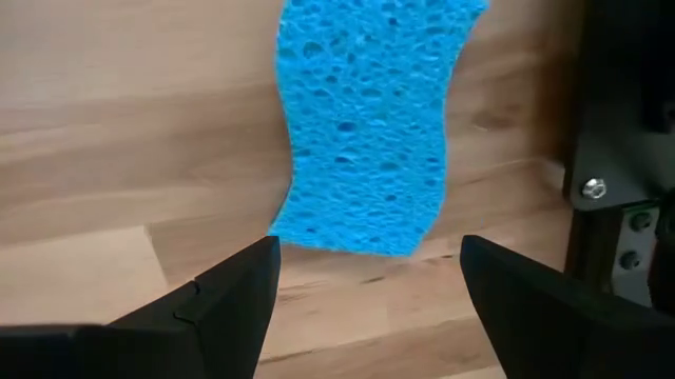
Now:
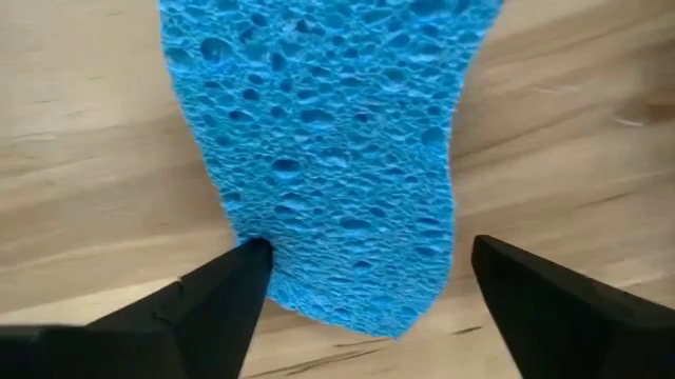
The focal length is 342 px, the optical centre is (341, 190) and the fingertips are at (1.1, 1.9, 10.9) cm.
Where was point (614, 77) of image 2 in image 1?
[471, 96]
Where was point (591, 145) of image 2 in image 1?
[458, 141]
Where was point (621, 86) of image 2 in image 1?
[475, 103]
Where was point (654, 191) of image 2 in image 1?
[497, 177]
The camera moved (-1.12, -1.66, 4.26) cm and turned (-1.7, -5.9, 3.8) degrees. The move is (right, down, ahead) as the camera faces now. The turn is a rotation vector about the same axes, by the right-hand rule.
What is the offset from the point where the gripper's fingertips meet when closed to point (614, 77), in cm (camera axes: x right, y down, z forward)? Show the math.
Same point in image 1: (471, 96)
Lens distortion: small
With the camera's turn undone = (471, 96) rotated by (1.7, 5.9, -3.8) degrees = (507, 70)
Shift in x = 507 - 614 = -107 px
Pixels from centre = 507 - 341 = 166 px
Depth = (focal length * move right - pixels from centre * move ahead) / shift = (342 * (-1.12) - 166 * 4.26) / (-107) = (-383.04 - 707.16) / (-107) = -1090.2 / (-107) = 10.2 cm
Right of the camera ≈ 8.3 cm
Down from the camera ≈ -3.4 cm
From the fingertips = (right, down, depth) - fingertips = (8.3, -3.4, 10.2) - (1.1, 1.9, 10.9) = (7.2, -5.3, -0.7) cm
Would closing now pinch that exact spot? no
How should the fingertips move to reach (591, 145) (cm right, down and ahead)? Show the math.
Same point in image 1: (458, 141)
Lens distortion: small
With the camera's turn undone = (458, 141) rotated by (1.7, 5.9, -3.8) degrees = (496, 119)
Shift in x = 496 - 591 = -95 px
Pixels from centre = 496 - 341 = 155 px
Depth = (focal length * move right - pixels from centre * move ahead) / shift = (342 * (-1.12) - 155 * 4.26) / (-95) = (-383.04 - 660.3) / (-95) = -1043.34 / (-95) = 11.0 cm
Right of the camera = (x - centre x) * depth / focal length = (591 - 341) * 11.0 / 342 = 8.0 cm
Down from the camera = (y - centre y) * depth / focal length = (145 - 190) * 11.0 / 342 = -1.4 cm
From the fingertips = (right, down, depth) - fingertips = (8.0, -1.4, 11.0) - (1.1, 1.9, 10.9) = (6.9, -3.3, 0.1) cm
Would closing now pinch that exact spot? no
